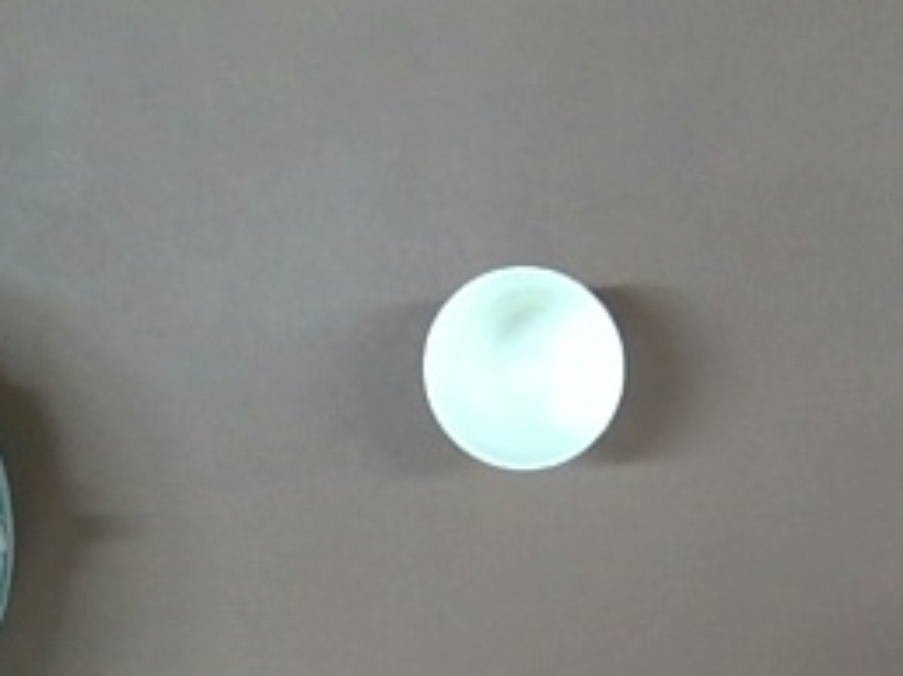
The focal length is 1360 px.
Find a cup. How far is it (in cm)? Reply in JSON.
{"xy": [519, 362], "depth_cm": 53.1}
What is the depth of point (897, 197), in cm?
57.8
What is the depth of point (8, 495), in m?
0.627
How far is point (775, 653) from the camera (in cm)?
61.1
